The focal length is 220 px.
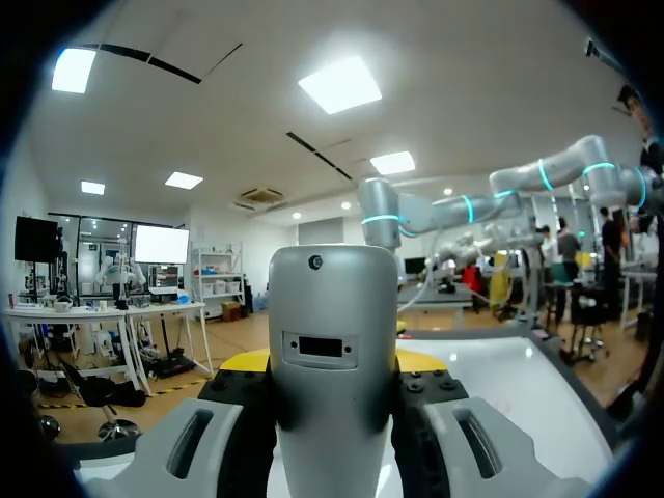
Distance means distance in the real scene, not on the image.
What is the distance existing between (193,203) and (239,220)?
1.316m

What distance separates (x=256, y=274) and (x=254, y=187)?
7.981 feet

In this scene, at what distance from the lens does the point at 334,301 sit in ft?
0.236

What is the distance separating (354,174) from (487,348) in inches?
141.04

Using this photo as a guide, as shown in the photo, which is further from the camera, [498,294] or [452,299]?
[498,294]

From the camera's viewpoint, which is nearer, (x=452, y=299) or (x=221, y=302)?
(x=452, y=299)

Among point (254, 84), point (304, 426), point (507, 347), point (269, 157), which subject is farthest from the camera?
point (269, 157)

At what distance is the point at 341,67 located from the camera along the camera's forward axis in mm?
1299

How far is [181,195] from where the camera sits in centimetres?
343.2

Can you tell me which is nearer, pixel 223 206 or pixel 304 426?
pixel 304 426

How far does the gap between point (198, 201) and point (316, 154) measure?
2.914 metres

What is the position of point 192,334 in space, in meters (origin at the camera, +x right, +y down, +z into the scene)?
(-2.378, 1.279, 2.882)

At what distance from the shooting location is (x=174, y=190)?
10.362 ft

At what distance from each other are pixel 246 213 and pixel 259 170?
228.8 cm

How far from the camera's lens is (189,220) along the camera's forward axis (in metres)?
4.094

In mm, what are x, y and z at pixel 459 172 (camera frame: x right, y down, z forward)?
(2243, -1549, 3390)

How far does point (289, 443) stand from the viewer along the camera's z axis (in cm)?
6.9

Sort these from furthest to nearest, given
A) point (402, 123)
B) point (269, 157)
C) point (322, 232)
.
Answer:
point (322, 232) → point (269, 157) → point (402, 123)

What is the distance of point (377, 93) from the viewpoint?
5.360 ft

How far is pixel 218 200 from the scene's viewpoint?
4121 mm

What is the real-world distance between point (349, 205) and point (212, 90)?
13.157ft

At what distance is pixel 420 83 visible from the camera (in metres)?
1.487

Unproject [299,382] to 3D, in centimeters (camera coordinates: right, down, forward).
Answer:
(-1.4, 4.6, 7.0)
